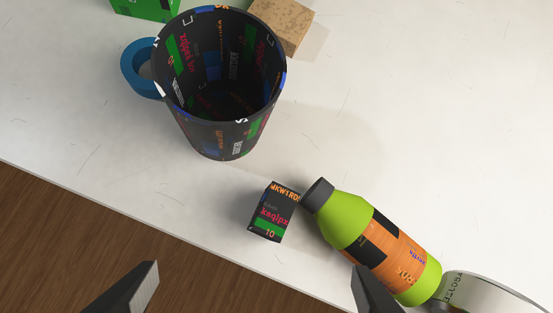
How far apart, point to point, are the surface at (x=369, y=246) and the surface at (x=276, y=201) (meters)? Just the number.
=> 0.08
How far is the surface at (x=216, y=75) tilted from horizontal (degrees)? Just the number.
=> 88
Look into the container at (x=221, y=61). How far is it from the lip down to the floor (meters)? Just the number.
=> 0.10
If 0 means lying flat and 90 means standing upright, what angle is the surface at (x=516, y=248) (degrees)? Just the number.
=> 0
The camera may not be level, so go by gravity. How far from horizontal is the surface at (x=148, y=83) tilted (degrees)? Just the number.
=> 0
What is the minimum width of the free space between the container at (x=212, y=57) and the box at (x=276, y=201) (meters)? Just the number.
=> 0.03
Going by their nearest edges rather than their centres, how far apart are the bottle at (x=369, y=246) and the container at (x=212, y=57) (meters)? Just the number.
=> 0.06
